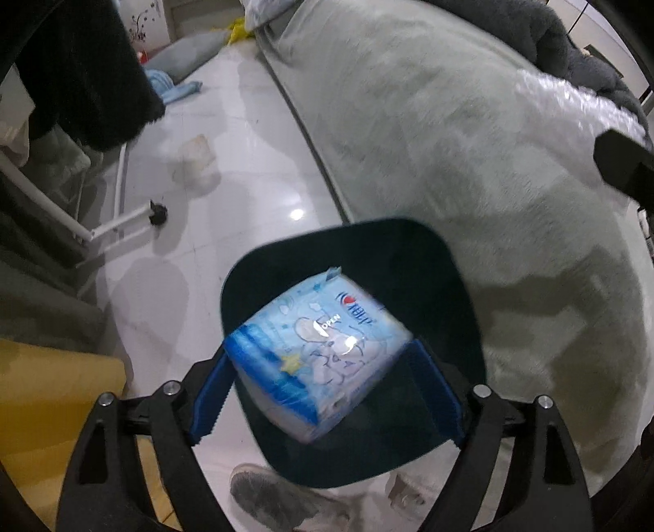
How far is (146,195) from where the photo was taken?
0.507 meters

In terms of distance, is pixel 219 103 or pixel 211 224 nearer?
pixel 211 224

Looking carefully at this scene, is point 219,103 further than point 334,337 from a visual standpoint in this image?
Yes

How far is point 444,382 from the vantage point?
3.06 inches

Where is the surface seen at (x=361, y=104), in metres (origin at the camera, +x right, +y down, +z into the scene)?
(0.050, -0.227, 0.287)

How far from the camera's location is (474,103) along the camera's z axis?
15.3 cm

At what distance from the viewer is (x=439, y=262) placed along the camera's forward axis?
0.783 feet

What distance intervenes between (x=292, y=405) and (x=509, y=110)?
249mm

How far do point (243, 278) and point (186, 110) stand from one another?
78.4 cm

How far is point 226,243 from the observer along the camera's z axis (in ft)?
1.640

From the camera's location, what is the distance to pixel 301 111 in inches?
19.98

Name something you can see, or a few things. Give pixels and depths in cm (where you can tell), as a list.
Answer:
- dark teal trash bin [356,246]: 22.6 cm
- bubble wrap [572,102]
- pale tiled floor [245,164]: 56.4 cm
- blue-and-white tissue pack [323,352]: 9.5 cm
- slipper [278,503]

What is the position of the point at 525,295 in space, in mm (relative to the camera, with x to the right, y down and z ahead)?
(161, 20, 154)

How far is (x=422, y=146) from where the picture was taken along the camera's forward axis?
216mm

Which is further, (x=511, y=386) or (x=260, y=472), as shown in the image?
(x=260, y=472)

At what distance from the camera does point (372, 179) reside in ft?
1.058

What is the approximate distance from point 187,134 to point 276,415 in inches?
30.55

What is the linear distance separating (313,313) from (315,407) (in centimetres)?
4.0
